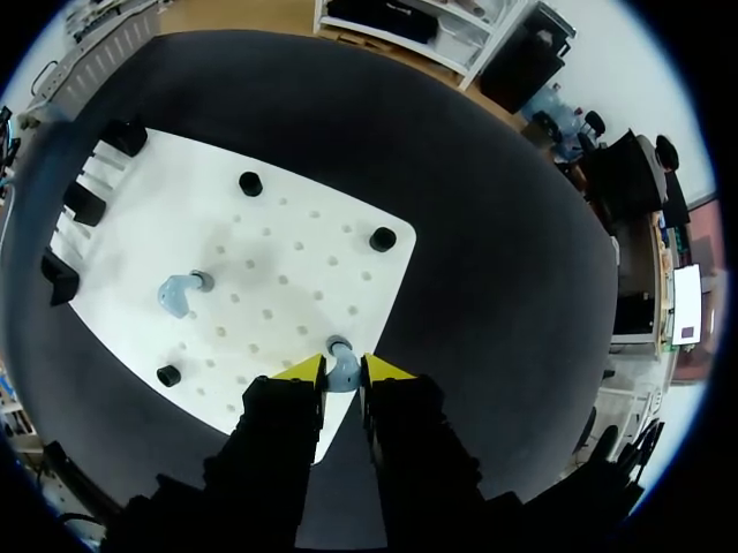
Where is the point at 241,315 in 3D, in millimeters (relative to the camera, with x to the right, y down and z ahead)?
(-60, 25, 119)

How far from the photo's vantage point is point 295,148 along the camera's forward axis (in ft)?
0.472

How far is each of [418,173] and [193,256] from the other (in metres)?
0.153

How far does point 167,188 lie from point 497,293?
23.9 cm

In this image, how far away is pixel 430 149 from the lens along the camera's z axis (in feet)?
0.533

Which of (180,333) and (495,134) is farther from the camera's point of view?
(495,134)

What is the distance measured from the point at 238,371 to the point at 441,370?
121 mm

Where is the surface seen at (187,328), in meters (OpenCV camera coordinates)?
(-0.094, 0.034, 0.112)

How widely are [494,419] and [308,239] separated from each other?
0.622 feet

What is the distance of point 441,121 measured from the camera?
171mm

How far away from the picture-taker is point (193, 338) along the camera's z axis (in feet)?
0.367

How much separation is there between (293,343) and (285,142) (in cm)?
12.7

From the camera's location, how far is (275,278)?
126 mm

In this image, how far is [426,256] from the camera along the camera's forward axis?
0.482ft

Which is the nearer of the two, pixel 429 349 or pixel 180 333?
pixel 180 333

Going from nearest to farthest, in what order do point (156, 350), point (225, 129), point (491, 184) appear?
point (156, 350)
point (225, 129)
point (491, 184)

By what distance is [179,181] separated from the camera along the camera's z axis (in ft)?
0.402

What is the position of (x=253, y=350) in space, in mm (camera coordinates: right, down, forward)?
(-53, 44, 118)

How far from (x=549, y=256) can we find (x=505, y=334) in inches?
3.69

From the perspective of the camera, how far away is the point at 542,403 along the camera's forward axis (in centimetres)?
15.0

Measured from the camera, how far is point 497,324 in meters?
0.150

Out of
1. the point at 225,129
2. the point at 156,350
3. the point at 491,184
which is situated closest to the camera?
the point at 156,350
